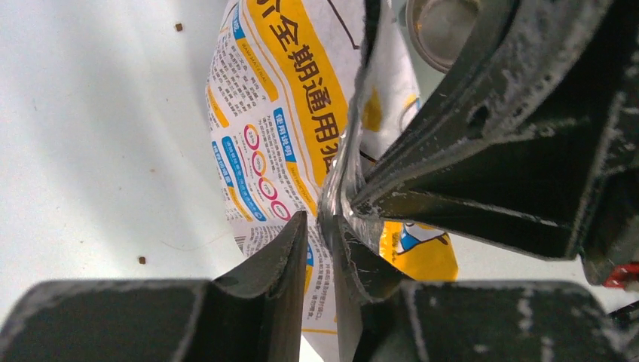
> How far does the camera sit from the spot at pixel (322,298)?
I'd say 19.4 centimeters.
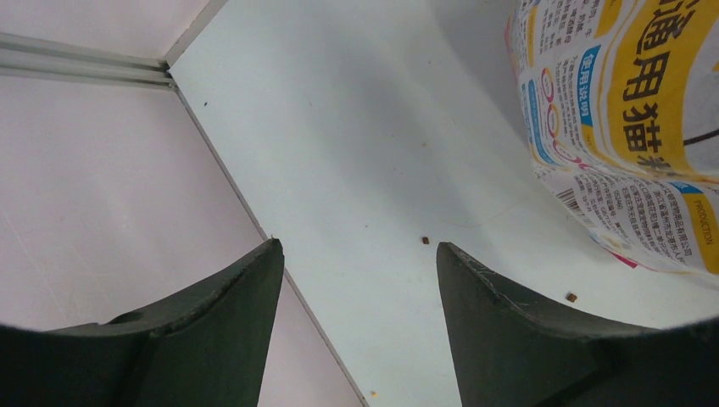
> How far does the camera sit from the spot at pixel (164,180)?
I'd say 47.9 centimeters.
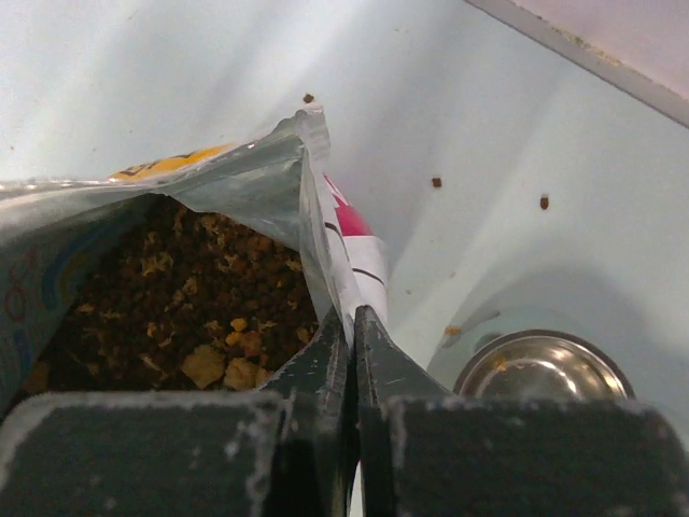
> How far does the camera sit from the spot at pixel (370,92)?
I'd say 41.1 centimeters.
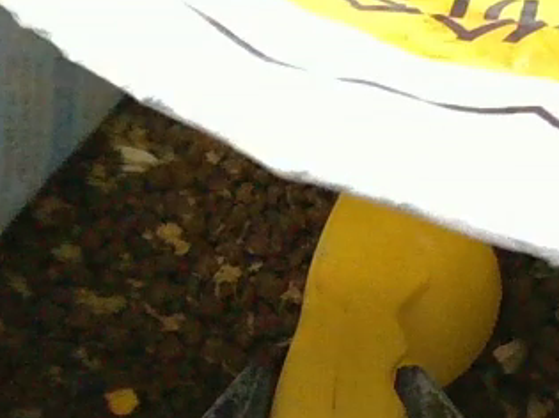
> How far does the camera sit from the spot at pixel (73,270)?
I'd say 23.3 centimeters.
